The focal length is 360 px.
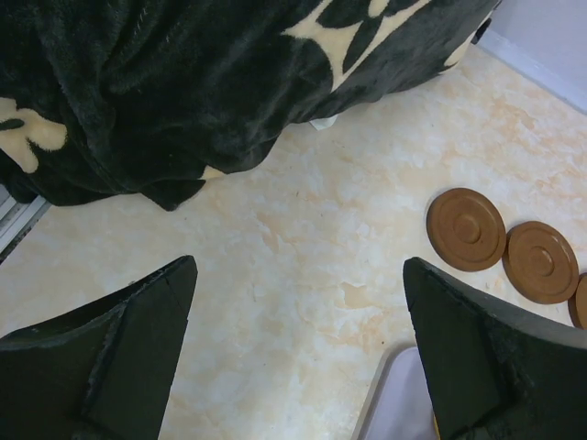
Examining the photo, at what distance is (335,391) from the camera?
36.8 cm

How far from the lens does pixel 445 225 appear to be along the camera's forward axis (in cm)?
44.7

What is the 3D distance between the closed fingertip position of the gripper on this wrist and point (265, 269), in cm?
24.4

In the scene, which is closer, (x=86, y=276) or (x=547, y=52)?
(x=86, y=276)

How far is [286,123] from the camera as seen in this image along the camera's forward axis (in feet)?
1.11

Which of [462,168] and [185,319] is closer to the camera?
[185,319]

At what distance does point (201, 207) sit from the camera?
39.2 cm

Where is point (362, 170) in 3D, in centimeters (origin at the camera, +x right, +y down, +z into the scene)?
(8.1, -6.4, 45.2)

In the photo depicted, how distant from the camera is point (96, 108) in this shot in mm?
215

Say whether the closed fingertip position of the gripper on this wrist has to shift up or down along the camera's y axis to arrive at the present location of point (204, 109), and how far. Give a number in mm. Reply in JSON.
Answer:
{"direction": "up", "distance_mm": 97}

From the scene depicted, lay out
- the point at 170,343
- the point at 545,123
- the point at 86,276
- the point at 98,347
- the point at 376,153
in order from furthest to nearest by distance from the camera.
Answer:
1. the point at 545,123
2. the point at 376,153
3. the point at 86,276
4. the point at 170,343
5. the point at 98,347

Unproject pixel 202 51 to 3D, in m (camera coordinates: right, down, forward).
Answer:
(-0.056, -0.099, 0.209)

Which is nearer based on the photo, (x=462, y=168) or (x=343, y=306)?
(x=343, y=306)

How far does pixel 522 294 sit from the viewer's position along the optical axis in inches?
17.75

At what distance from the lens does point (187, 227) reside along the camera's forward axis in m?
0.38

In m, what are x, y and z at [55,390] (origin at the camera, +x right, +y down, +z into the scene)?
(-0.045, 0.031, 0.065)

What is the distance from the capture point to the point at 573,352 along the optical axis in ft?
0.19

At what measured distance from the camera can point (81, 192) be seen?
0.34m

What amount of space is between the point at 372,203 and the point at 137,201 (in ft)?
0.89

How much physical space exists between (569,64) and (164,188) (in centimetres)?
64.9

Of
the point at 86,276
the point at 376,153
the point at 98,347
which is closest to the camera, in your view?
the point at 98,347

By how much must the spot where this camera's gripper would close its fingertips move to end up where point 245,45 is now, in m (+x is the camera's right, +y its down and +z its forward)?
(-0.033, -0.126, 0.068)

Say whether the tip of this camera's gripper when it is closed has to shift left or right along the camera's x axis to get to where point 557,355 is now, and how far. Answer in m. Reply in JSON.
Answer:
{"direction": "right", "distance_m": 0.043}

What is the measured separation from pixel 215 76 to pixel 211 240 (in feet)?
0.65

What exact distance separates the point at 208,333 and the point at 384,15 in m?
0.32

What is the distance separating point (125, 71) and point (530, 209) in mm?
520

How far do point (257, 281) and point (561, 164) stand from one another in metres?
0.49
